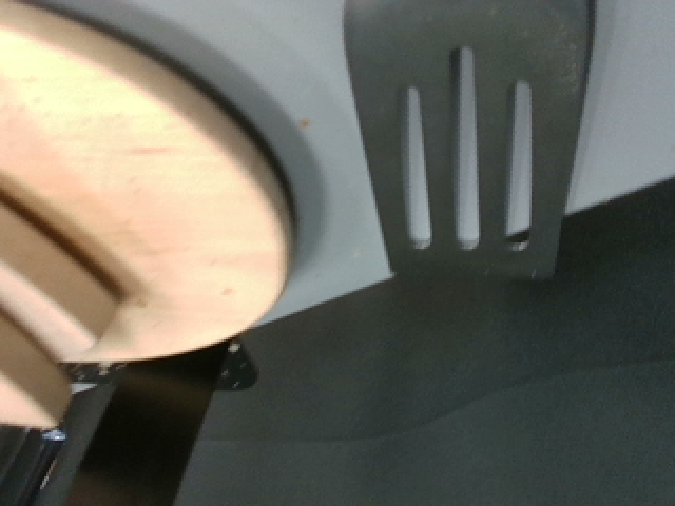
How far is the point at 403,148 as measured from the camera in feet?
0.451

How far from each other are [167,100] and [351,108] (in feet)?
0.121

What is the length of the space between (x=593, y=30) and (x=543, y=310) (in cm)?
22.8

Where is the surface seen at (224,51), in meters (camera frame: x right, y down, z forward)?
(-0.024, -0.039, 0.128)

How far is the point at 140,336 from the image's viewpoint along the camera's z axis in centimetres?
18.3

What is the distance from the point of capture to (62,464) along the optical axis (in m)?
0.550

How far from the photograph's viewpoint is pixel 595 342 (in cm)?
29.2

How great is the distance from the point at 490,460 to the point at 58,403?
0.630 feet

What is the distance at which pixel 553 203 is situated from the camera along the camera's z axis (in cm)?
14.1

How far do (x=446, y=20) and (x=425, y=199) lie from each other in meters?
0.047

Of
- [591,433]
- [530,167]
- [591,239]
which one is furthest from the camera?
[591,239]

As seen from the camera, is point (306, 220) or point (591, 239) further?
point (591, 239)

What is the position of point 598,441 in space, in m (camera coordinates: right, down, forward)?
(0.101, 0.077, 0.262)

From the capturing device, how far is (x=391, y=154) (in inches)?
5.47

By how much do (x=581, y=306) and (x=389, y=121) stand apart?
212 mm

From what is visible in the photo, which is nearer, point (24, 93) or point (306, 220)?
point (24, 93)

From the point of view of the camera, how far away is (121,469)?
176 mm

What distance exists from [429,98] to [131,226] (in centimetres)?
7.2

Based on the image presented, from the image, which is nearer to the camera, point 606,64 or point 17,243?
point 606,64

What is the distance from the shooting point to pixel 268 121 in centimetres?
13.9

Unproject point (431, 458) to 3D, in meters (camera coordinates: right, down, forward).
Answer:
(0.041, 0.101, 0.315)

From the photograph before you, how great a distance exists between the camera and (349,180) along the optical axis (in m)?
0.149

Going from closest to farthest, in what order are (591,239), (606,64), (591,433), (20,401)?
(606,64) < (20,401) < (591,433) < (591,239)
